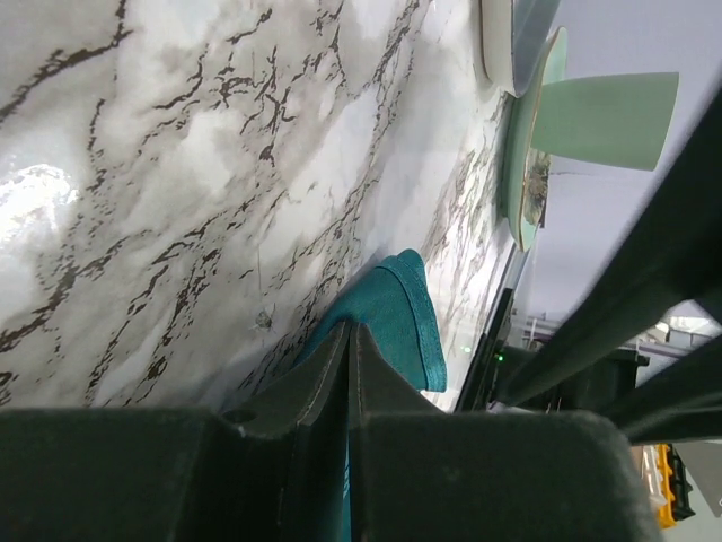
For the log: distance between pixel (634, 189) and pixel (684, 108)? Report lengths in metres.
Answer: 0.125m.
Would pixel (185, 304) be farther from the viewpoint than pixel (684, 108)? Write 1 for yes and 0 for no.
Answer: 0
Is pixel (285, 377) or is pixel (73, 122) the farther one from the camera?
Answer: Pixel (285, 377).
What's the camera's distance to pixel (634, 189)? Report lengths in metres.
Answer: 0.591m.
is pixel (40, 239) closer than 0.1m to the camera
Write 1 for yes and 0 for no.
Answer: 1
